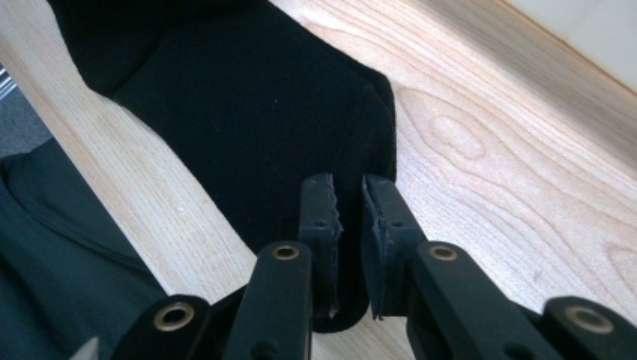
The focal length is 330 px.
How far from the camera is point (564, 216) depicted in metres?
0.12

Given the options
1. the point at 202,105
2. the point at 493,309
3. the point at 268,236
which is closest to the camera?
the point at 493,309

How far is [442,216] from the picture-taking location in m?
0.13

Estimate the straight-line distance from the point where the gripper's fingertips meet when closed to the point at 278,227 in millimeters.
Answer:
26

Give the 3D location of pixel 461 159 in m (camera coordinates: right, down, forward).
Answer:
(0.058, -0.008, 0.132)

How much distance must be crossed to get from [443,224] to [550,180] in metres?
0.04

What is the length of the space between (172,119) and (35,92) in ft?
0.30

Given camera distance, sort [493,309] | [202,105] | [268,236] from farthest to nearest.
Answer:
[202,105] > [268,236] > [493,309]

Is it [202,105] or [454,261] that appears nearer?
[454,261]

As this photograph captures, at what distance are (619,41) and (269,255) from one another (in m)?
0.14

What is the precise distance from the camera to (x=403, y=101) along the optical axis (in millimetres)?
142

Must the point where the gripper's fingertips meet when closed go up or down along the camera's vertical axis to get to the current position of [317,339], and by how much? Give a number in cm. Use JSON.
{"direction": "down", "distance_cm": 4.8}

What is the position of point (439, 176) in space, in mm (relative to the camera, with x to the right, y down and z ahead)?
(49, -1, 131)

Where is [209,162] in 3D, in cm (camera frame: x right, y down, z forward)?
(-4.5, -0.7, 13.5)

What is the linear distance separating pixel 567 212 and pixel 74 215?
10.49 inches

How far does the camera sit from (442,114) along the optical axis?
0.14 metres

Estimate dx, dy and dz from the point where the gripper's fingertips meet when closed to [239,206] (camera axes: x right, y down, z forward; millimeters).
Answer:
(-39, 4, 13)

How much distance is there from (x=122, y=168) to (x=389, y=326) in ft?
0.45

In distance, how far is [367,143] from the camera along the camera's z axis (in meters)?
0.11

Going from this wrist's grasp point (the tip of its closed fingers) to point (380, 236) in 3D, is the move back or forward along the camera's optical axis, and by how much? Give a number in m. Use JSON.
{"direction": "back", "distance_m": 0.039}

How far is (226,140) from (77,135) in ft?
0.29

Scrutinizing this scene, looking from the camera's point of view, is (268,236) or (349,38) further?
(349,38)

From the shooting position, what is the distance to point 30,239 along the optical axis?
21.2cm

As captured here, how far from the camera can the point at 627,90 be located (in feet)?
0.42

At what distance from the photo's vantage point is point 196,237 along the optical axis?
0.458 feet

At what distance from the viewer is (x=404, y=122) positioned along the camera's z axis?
5.48 inches

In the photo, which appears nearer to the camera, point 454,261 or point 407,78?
point 454,261
